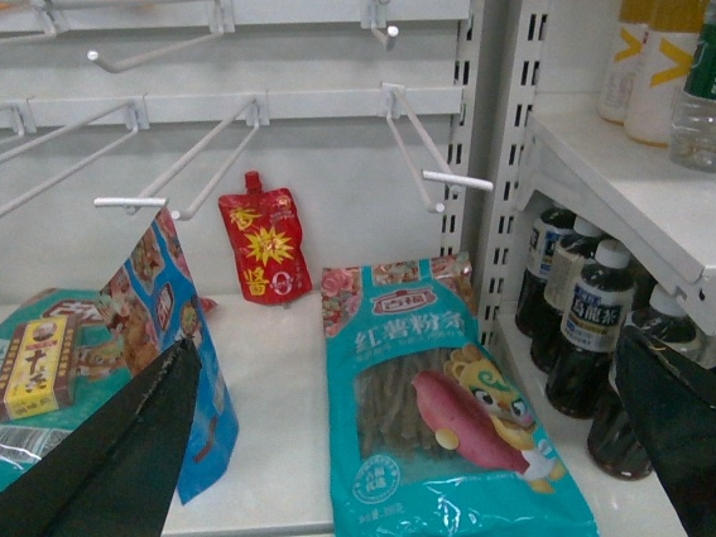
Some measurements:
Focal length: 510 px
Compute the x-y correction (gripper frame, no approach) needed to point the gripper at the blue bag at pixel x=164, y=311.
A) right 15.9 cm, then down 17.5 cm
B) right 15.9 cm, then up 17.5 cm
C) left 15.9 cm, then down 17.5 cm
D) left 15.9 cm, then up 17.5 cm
C)
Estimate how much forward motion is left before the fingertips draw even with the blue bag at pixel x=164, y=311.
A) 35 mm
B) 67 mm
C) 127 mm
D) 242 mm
D)
